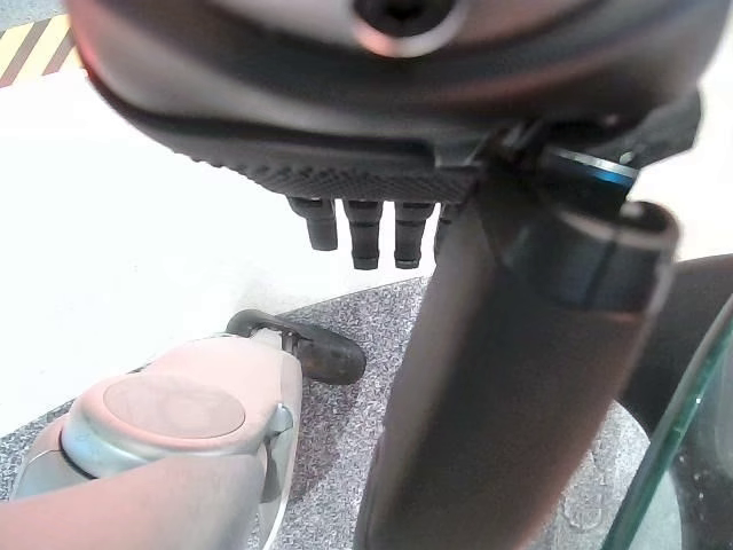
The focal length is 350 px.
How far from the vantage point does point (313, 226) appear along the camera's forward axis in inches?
7.01

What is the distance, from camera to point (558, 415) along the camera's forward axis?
0.068 metres

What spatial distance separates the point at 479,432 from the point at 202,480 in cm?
14.1

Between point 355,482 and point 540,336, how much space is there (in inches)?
21.88

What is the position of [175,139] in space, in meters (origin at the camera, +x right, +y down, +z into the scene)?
(-0.036, -0.027, 0.061)

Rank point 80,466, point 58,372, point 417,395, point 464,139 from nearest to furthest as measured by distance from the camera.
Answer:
point 464,139 → point 417,395 → point 80,466 → point 58,372

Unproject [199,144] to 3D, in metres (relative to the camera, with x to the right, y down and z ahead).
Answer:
(-0.033, -0.026, 0.062)

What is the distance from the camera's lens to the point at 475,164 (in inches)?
2.48

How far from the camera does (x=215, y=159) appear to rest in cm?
6.9

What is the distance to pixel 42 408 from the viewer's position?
486 mm

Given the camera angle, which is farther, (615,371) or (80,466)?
(80,466)

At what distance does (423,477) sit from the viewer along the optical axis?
0.086 meters

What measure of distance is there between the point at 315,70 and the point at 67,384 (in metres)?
0.642

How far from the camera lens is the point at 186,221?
0.524 metres

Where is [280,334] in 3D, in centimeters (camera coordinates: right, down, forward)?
(-13.8, 5.9, 47.1)

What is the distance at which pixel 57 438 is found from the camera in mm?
158

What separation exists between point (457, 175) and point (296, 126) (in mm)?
30

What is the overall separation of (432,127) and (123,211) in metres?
0.608

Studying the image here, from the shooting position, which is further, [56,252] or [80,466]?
[56,252]

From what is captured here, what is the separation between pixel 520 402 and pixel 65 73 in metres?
0.767

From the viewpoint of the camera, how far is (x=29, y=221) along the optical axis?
0.497 meters

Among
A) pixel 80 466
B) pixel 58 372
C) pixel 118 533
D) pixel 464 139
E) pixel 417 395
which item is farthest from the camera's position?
pixel 58 372

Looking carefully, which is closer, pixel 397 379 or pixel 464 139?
pixel 464 139
